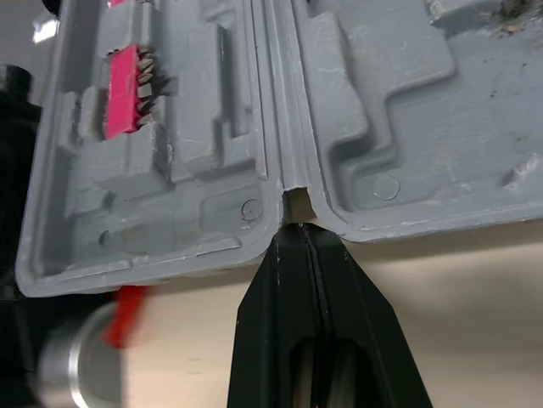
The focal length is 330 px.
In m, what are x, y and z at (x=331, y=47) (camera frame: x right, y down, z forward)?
(0.020, -0.054, 0.112)

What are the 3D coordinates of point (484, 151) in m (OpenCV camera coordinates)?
(0.060, -0.016, 0.093)

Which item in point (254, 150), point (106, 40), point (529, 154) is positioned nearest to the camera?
point (529, 154)

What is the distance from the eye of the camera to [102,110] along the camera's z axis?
6.19 inches

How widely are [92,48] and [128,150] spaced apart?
0.09 meters

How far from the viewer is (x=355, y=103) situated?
0.10 m

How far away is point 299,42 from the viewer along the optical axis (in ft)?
0.38

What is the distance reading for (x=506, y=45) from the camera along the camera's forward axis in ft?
0.32

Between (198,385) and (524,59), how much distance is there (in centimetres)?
14.5

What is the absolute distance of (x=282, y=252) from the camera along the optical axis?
0.08 m

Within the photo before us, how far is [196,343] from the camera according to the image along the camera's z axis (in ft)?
0.39

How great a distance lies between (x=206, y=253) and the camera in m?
0.10

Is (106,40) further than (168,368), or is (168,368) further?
(106,40)

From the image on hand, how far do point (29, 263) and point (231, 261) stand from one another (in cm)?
8.9

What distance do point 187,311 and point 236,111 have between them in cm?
7.8

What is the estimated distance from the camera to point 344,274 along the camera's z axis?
7.3 cm

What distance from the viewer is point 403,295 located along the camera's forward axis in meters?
0.10

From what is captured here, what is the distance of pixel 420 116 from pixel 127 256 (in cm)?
11.5

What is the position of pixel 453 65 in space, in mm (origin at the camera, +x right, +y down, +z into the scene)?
(57, -45, 102)

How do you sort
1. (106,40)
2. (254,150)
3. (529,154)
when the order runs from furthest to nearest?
(106,40), (254,150), (529,154)

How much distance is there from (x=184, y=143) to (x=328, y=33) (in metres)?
0.07

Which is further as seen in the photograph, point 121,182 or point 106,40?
point 106,40

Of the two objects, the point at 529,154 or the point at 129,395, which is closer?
the point at 529,154
